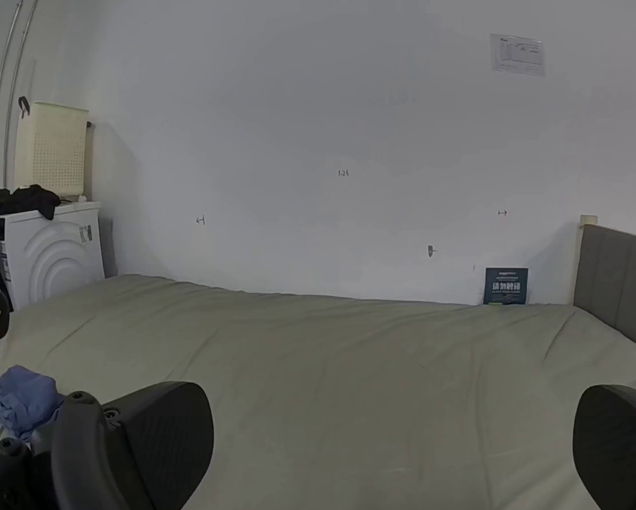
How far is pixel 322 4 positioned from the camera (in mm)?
1087

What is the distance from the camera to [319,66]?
1146 mm

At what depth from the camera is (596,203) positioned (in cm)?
93.5

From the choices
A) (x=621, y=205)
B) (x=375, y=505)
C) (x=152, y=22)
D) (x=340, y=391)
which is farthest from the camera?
(x=152, y=22)

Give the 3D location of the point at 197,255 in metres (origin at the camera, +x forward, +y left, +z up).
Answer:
(1.453, 0.559, -0.008)

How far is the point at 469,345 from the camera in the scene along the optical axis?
0.77 metres

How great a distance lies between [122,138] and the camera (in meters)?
1.48

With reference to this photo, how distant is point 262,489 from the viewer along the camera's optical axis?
401 millimetres

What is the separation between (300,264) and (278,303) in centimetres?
22.2

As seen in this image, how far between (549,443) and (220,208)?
1367mm

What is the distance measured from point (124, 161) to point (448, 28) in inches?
64.60

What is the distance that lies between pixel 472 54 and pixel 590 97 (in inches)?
20.73

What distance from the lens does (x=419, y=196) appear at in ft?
3.75

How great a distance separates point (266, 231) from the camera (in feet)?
4.37

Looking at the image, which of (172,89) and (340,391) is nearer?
(340,391)

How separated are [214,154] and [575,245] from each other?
61.38 inches

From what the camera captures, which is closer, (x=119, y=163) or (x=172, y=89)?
(x=172, y=89)

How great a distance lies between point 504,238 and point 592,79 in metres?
0.79

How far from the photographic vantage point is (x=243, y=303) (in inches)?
45.11

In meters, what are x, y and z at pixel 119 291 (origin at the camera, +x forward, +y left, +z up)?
(1.219, 0.841, -0.157)

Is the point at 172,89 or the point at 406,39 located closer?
the point at 406,39

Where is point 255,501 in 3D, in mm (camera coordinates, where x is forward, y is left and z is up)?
(378, 109, -345)

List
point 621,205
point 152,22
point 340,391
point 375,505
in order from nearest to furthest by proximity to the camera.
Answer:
point 375,505, point 340,391, point 621,205, point 152,22
